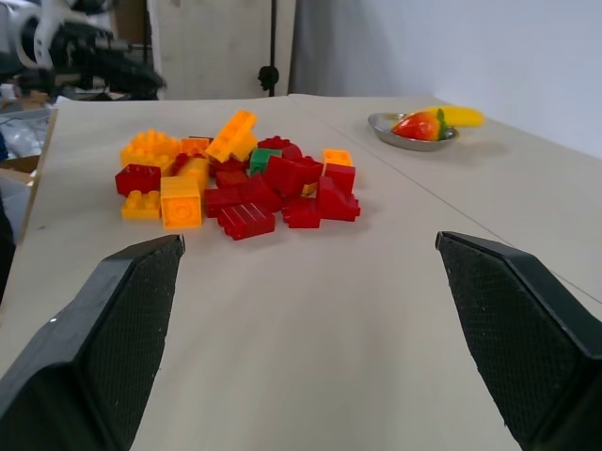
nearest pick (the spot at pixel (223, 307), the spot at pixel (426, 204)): spot at pixel (223, 307)
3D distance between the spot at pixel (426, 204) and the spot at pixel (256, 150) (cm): 19.5
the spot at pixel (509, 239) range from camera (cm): 35.7
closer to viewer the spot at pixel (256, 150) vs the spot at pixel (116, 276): spot at pixel (116, 276)
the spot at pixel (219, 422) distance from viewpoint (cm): 17.8
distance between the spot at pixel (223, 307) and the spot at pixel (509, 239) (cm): 28.2
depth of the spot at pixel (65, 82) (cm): 35.0
